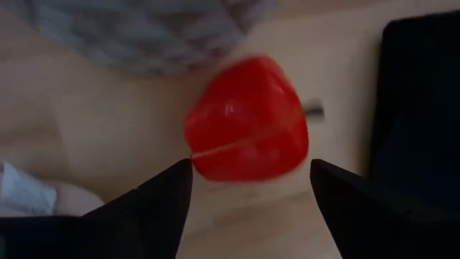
The planar move that aligns the end effector with the small white tag is 0.103 meters to the left and 0.008 meters down.
